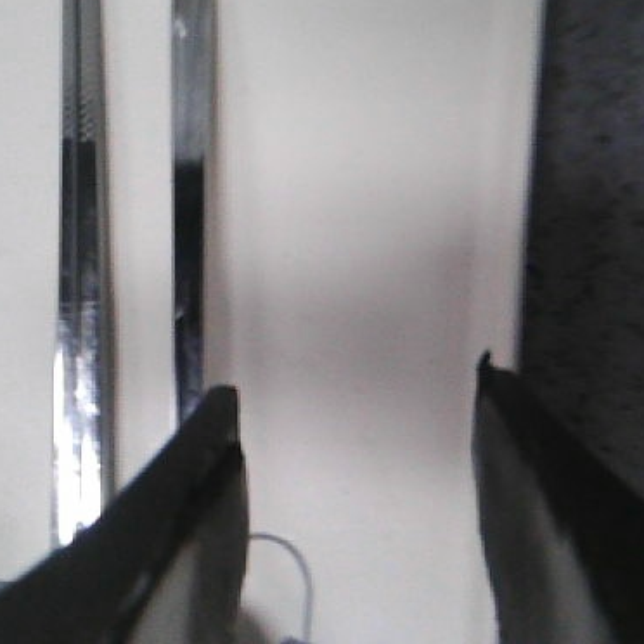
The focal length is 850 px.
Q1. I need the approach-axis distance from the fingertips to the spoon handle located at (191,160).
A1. It's 3.2in.

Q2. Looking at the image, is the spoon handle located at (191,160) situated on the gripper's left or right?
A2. It's left for the spoon handle located at (191,160).

